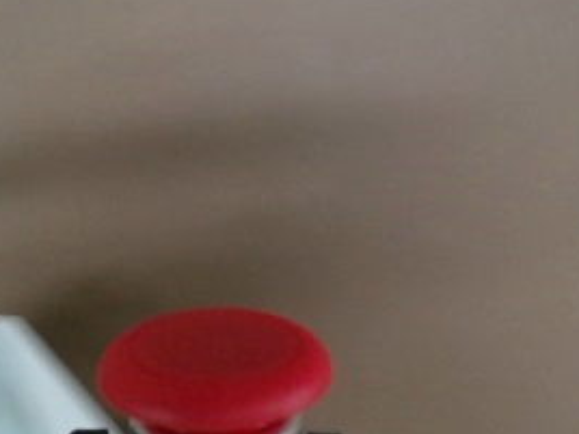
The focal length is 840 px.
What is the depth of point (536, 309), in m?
0.46
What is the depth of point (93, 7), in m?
0.42
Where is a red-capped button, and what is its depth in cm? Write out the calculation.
Pixel: (214, 381)
Edges: (98, 380), (329, 380)
Apparent size = 329 - 98 = 231 px
True size ≈ 3.8 cm
Depth = focal length * true size / apparent size = 840 * 3.8 / 231 = 13.8 cm
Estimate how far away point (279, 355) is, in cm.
14.2
